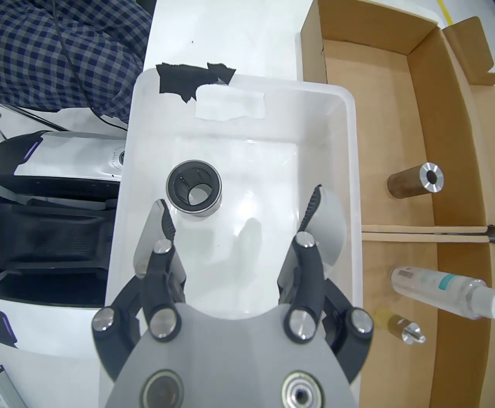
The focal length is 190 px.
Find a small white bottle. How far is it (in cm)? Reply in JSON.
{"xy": [435, 289], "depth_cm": 17.7}
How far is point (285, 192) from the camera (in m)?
0.250
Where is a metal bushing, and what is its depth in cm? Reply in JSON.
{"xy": [195, 183], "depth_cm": 20.6}
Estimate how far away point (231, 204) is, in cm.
24.3
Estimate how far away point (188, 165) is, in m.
0.176
